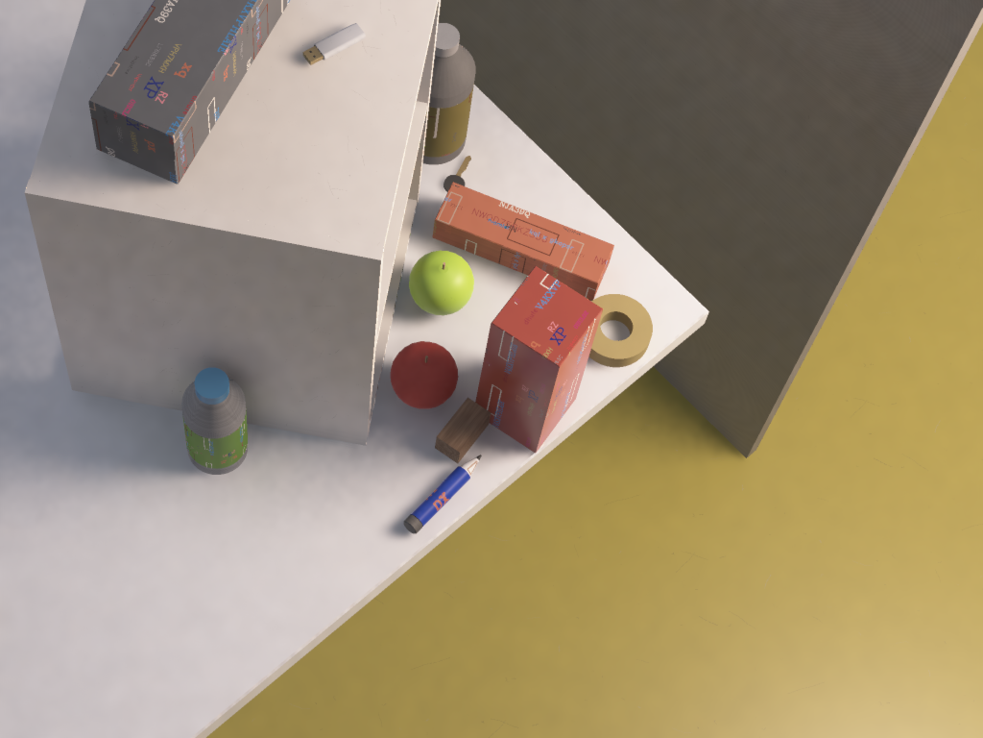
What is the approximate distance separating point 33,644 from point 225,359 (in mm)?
305

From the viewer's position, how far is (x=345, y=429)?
1844 mm

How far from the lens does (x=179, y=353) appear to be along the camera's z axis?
5.760 ft

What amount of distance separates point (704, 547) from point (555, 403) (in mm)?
943

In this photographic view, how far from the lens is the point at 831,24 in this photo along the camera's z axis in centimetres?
200.2

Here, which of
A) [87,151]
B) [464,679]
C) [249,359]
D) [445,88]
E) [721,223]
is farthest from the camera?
[464,679]

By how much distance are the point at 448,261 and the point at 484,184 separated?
0.461ft

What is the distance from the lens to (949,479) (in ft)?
9.11

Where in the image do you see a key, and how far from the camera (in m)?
(458, 176), 2.003 m

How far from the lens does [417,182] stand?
6.381 ft

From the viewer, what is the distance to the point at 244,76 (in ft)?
5.27

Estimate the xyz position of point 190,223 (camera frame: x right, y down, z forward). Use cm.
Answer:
(-23.4, -11.3, 154.2)

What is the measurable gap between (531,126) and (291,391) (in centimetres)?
95.2

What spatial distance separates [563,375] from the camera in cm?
175.9

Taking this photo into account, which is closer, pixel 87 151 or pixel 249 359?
pixel 87 151

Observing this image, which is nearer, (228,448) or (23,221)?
(228,448)

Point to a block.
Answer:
(463, 430)

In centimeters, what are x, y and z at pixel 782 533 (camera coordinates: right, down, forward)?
(39.9, 22.5, 271.8)

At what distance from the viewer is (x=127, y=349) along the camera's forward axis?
5.797 feet
